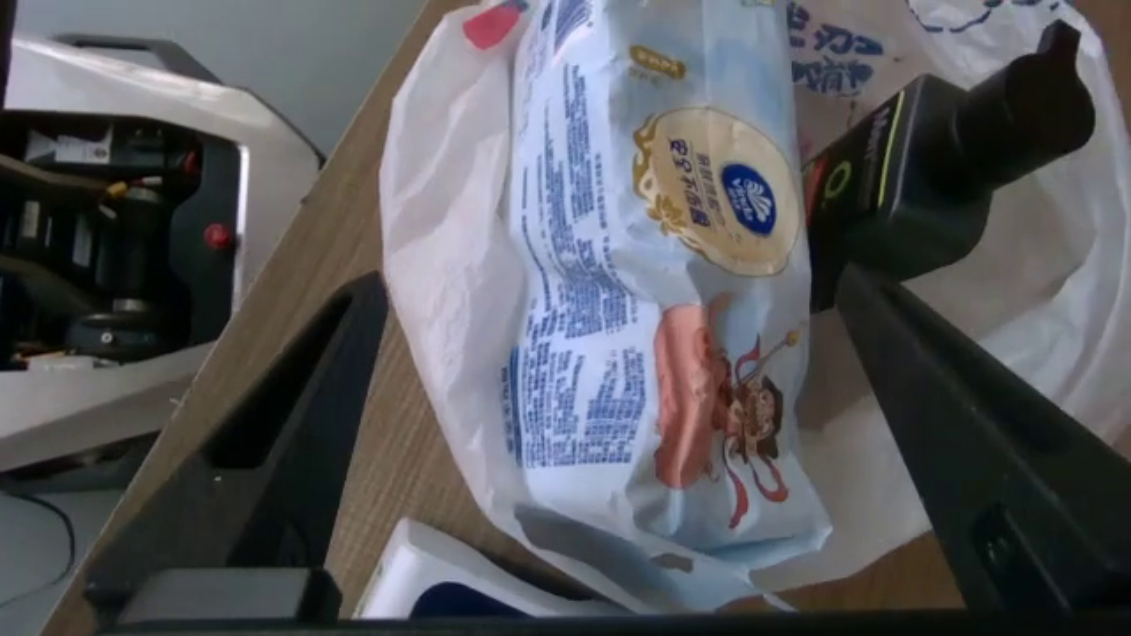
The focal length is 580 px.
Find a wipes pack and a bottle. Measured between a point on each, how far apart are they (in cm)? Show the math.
Wipes pack: at (654, 265), depth: about 15.3 cm
Bottle: at (956, 159), depth: about 18.4 cm
Gap in the image plane: about 10.8 cm
Depth gap = 18.4 - 15.3 = 3.1 cm
Distance = sqrt(gap in the image plane^2 + depth gap^2) = sqrt(10.8^2 + 3.1^2) = 11.2 cm
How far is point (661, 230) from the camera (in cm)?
15.2
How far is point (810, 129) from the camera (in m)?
0.291
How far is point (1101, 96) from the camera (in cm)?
20.3
